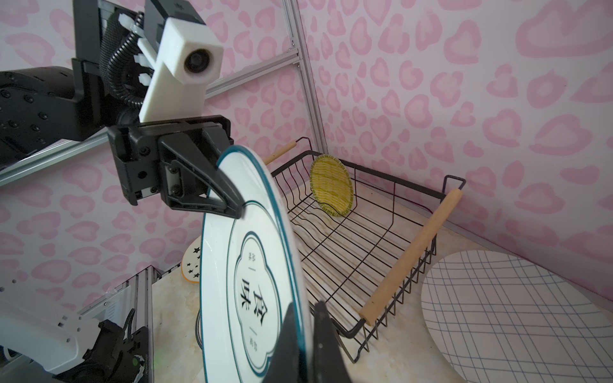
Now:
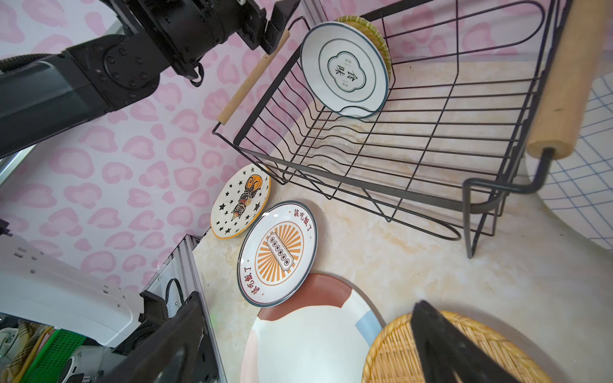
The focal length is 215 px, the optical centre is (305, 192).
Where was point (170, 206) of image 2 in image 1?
[147, 236]
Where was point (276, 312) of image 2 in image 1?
hidden
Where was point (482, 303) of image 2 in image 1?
out of view
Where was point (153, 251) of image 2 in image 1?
[111, 273]
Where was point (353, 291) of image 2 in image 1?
hidden
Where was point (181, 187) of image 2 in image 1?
[165, 221]
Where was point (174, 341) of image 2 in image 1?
on the gripper
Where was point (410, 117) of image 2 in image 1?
[363, 231]
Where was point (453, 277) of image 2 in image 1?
[365, 362]
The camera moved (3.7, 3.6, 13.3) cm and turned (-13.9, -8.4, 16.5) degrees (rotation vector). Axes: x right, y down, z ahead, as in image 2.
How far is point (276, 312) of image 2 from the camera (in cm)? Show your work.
Same point in image 1: hidden, so can't triangulate
Depth by eye: about 37.1 cm
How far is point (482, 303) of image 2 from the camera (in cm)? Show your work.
Same point in image 1: out of view, so can't triangulate
Depth by eye: about 24.1 cm
